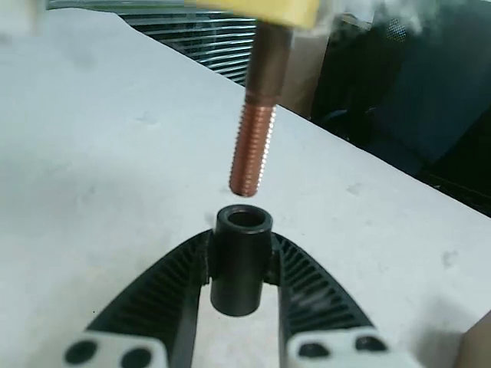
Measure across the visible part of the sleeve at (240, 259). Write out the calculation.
Physical span ≈ 4.2 cm
Endpoints: (240, 204), (240, 317)
Span in pixels = 317 − 204 = 113 px
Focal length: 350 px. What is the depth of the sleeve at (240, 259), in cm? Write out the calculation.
Distance = focal length × physical span ÷ span in pixels = 350 × 4.2 ÷ 113 = 13.0 cm
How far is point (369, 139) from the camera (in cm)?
50.4
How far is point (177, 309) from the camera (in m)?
0.088
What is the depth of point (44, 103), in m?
0.369
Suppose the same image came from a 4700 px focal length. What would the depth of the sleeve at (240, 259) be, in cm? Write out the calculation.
Distance = focal length × physical span ÷ span in pixels = 4700 × 4.2 ÷ 113 = 174.7 cm
